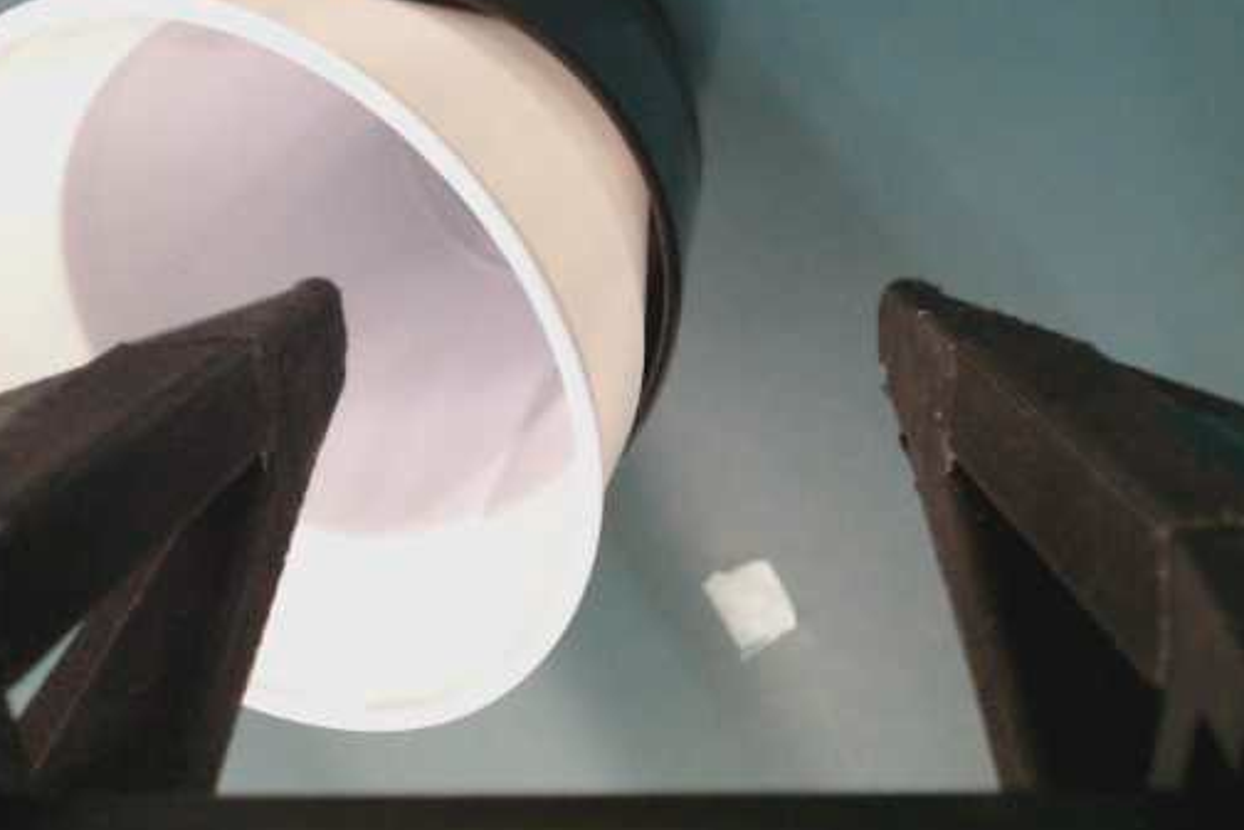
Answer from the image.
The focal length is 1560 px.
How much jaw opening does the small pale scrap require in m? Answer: ~0.012 metres.
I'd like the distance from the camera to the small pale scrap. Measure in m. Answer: ~0.260 metres.
